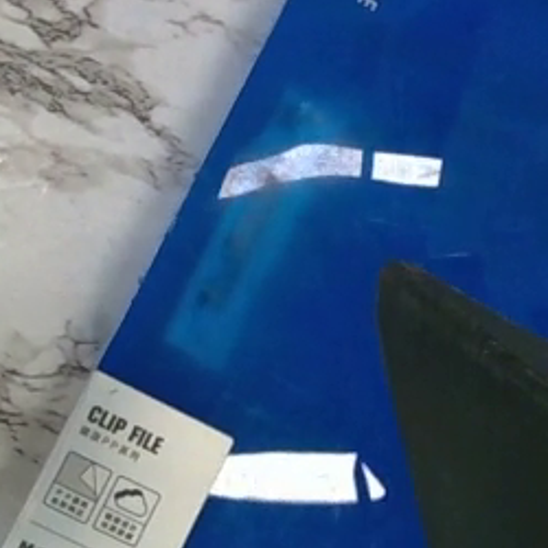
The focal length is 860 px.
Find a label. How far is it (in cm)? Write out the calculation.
Position in the image: (99, 533)
Opposite edges: (41, 469), (184, 541)
Apparent size = √((184 − 41)² + (541 − 469)²) = 160 px
True size ≈ 5.3 cm
Distance from the camera = focal length × true size / apparent size = 860 × 5.3 / 160 = 28.5 cm
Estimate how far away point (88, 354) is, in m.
0.296
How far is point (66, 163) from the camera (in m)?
0.299
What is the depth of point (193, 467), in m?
0.280
